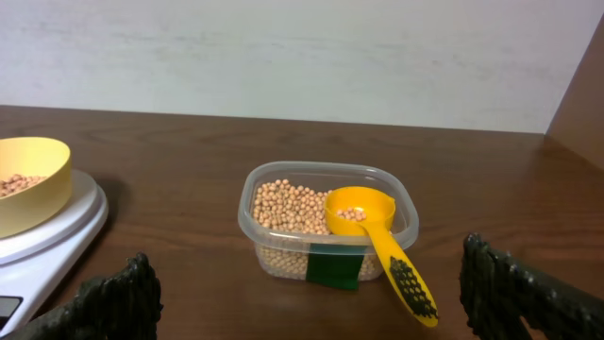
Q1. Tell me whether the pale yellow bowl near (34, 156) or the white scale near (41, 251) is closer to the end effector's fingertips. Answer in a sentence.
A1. The white scale, it's closer.

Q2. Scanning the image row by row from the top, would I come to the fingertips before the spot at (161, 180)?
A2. No.

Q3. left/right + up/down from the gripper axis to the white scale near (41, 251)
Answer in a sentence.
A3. Move 23.1 cm left and 10.8 cm down.

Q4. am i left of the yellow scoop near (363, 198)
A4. Yes.

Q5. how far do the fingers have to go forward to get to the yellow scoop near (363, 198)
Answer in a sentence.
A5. It's 19.6 cm.

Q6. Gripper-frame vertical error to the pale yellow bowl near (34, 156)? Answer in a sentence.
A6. Move the gripper 5.0 cm down.

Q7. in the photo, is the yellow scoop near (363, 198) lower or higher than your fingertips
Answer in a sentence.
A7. The yellow scoop near (363, 198) is higher in the photo.

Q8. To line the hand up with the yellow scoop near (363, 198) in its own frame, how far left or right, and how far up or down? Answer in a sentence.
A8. You'd move 6.4 cm right and 8.4 cm down.

